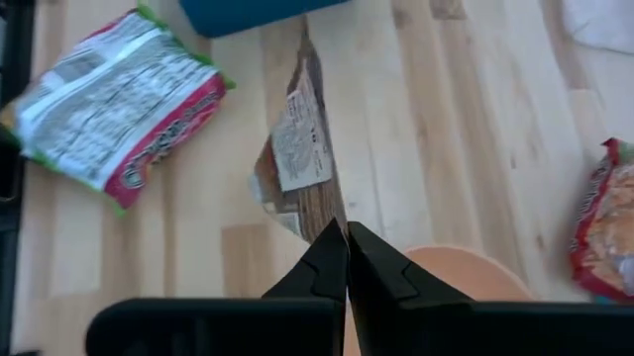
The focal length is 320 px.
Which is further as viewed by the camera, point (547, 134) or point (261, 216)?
point (547, 134)

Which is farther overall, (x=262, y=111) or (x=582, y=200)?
(x=582, y=200)

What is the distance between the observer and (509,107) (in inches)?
12.54

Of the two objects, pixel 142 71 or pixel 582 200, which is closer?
pixel 142 71

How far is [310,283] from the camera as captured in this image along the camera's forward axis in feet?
0.209

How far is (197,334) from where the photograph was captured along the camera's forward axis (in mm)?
36

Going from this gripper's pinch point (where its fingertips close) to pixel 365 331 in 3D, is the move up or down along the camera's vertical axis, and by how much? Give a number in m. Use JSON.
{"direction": "down", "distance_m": 0.020}

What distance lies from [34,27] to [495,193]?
0.428 meters

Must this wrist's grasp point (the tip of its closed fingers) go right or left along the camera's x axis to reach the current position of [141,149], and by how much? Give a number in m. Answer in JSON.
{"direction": "left", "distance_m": 0.131}

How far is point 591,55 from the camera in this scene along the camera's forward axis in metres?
0.348

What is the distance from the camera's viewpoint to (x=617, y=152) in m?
0.290

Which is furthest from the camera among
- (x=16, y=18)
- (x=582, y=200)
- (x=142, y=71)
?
(x=582, y=200)

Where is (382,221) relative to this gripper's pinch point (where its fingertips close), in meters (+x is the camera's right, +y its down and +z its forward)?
(0.045, 0.017, 0.165)

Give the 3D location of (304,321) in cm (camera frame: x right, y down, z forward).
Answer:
(-0.1, 1.6, 3.5)

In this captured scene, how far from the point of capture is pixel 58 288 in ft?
0.753

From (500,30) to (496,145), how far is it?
13.3 cm

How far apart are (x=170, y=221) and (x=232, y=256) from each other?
0.182 feet

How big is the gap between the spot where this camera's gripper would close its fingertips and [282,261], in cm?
15.8

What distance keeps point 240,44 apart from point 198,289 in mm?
214

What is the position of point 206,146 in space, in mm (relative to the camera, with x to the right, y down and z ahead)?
(-92, -28, 267)

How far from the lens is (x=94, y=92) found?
213 mm

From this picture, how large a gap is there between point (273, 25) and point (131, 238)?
224 mm

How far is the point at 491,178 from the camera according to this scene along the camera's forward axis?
0.977ft

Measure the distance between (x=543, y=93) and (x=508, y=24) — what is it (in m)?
0.084

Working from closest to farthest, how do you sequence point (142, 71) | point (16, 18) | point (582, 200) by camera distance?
point (142, 71)
point (16, 18)
point (582, 200)

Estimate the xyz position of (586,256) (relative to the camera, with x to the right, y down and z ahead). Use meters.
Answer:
(0.225, 0.064, 0.265)

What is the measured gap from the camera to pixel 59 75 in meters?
0.218
